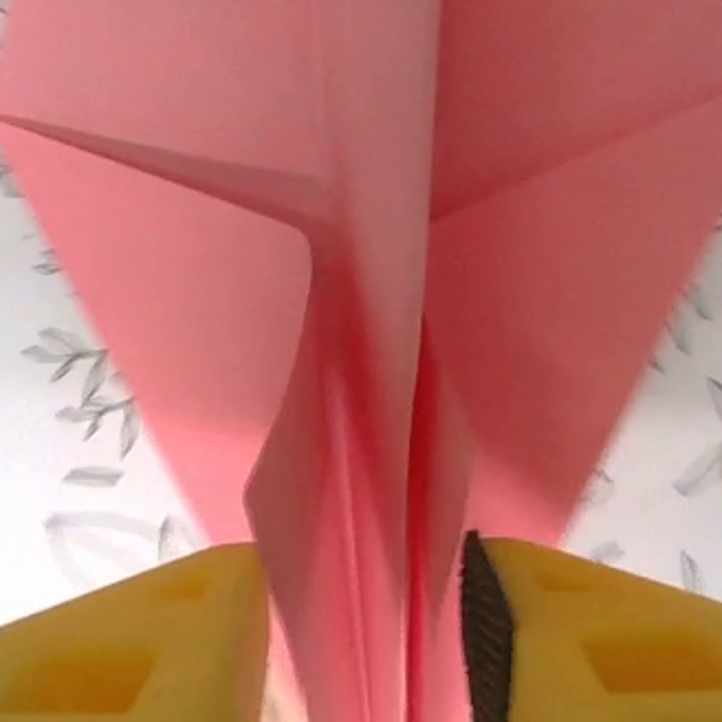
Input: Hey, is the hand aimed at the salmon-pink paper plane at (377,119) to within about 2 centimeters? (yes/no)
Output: no
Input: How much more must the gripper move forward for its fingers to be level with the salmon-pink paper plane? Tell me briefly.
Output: About 4.5 centimeters, forward only.
